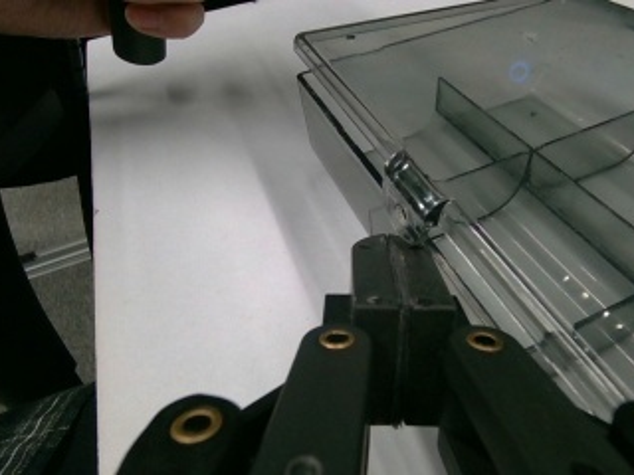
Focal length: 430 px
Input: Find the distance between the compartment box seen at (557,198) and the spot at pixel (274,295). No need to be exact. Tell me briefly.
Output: Just about 11 cm.
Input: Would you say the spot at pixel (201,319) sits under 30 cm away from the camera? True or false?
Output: true
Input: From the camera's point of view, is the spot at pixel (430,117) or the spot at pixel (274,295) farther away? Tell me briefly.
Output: My answer is the spot at pixel (430,117).
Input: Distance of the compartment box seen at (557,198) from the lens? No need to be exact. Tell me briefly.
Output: The depth is 16 cm.
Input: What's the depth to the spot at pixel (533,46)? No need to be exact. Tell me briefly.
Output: Approximately 19 cm.
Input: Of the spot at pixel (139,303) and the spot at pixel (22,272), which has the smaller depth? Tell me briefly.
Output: The spot at pixel (139,303) is nearer the lens.
